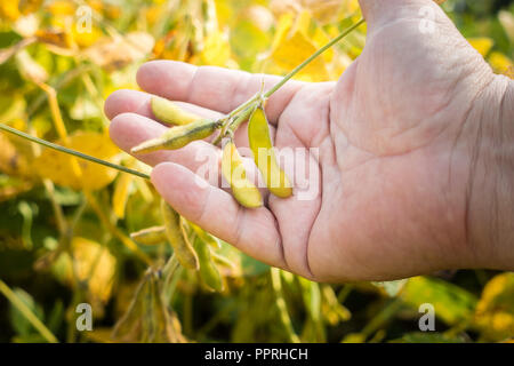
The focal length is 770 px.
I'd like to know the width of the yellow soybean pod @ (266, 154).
0.9 cm
